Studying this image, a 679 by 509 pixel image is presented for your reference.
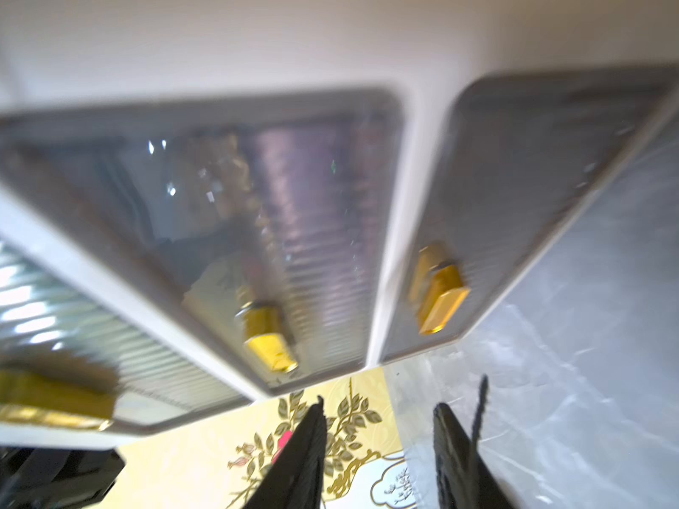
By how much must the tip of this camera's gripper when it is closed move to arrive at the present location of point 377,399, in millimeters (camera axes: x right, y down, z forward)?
(84, 271, 577)

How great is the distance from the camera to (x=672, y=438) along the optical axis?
9.1 cm

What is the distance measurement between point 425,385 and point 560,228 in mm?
294

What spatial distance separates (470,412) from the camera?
244 mm

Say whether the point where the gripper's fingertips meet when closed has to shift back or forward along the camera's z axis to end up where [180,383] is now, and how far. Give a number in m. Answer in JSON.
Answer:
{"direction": "forward", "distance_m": 0.051}

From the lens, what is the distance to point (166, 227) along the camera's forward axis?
2.75 inches

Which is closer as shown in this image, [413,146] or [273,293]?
[413,146]

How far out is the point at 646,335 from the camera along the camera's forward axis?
94 mm

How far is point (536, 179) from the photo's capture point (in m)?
0.082

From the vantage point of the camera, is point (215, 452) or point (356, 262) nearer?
point (356, 262)

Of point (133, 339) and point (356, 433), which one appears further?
point (356, 433)

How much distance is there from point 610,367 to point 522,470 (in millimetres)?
121

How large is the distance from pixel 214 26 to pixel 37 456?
0.243 meters

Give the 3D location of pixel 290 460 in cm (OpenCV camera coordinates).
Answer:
(-1.1, 4.7, 7.1)

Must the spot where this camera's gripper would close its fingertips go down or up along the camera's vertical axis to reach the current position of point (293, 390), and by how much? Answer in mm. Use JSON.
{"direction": "down", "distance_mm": 32}

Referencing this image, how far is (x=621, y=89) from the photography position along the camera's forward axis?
6.3 centimetres

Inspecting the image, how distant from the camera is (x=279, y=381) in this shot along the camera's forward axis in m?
0.175

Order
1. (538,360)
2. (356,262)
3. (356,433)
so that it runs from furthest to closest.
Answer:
(356,433), (538,360), (356,262)

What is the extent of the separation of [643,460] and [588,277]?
0.072 metres

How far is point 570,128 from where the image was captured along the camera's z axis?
0.226ft

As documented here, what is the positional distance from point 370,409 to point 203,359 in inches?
24.91

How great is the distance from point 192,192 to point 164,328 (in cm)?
5.8

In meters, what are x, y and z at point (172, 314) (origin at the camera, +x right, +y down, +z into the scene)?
(-0.052, 0.018, 0.096)

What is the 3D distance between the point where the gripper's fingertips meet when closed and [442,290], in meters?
0.050

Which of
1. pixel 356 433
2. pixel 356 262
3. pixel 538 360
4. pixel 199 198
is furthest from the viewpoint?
pixel 356 433

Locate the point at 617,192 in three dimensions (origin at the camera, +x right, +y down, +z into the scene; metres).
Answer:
(0.104, -0.022, 0.096)

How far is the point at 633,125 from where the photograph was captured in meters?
0.073
